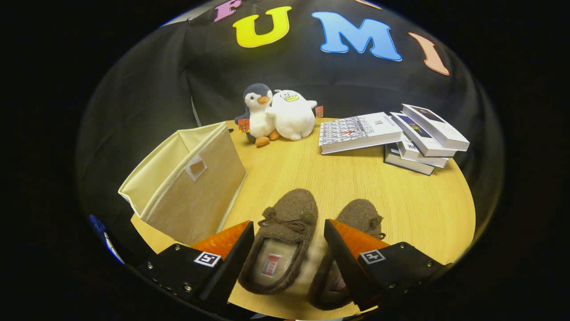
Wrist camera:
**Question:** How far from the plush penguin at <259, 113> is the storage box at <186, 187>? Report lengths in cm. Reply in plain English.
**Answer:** roughly 36.4 centimetres

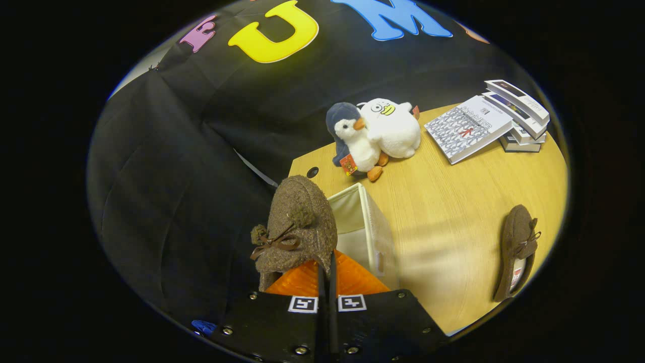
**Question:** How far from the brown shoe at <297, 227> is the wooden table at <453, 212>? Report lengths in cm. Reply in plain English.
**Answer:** roughly 33.6 centimetres

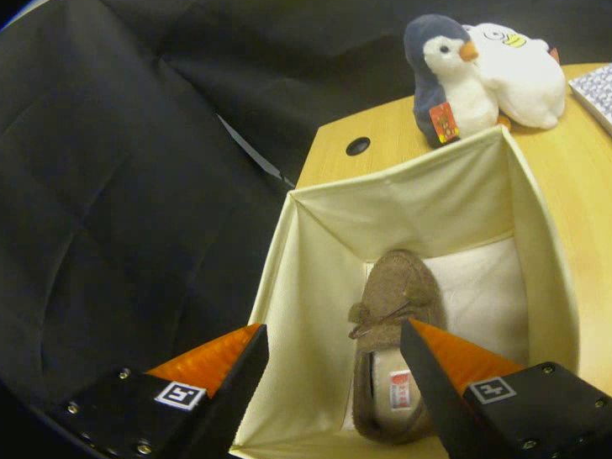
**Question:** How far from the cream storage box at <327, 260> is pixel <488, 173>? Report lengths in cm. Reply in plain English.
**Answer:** roughly 17.7 centimetres

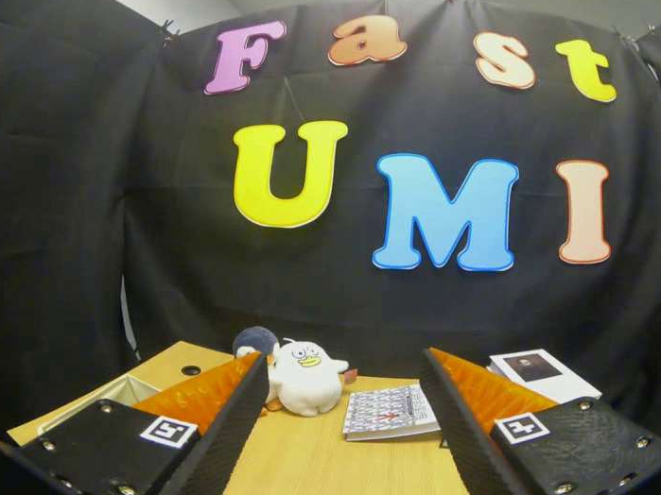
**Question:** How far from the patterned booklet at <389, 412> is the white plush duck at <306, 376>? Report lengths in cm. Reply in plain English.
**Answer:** roughly 19.2 centimetres

